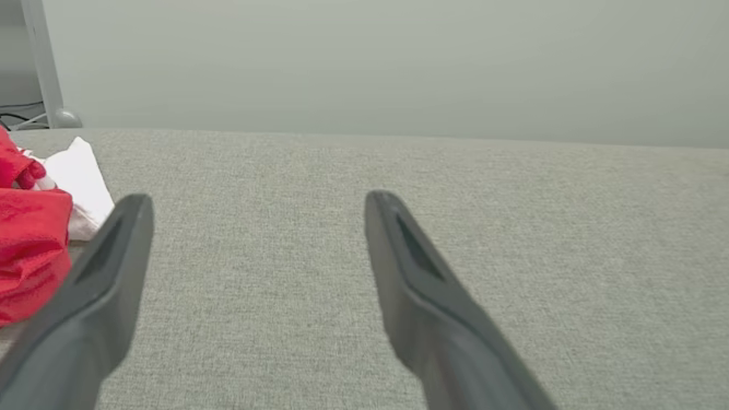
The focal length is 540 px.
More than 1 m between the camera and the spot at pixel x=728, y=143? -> Nope
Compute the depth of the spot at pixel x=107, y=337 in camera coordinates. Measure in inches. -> It's about 3.0 in away.
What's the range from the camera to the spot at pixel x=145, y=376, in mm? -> The depth is 232 mm.
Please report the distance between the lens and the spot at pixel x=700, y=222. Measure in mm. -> It's roughly 390 mm from the lens.
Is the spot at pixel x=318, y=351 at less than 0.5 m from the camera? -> Yep
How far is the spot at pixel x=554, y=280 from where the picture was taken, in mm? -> Its depth is about 323 mm.
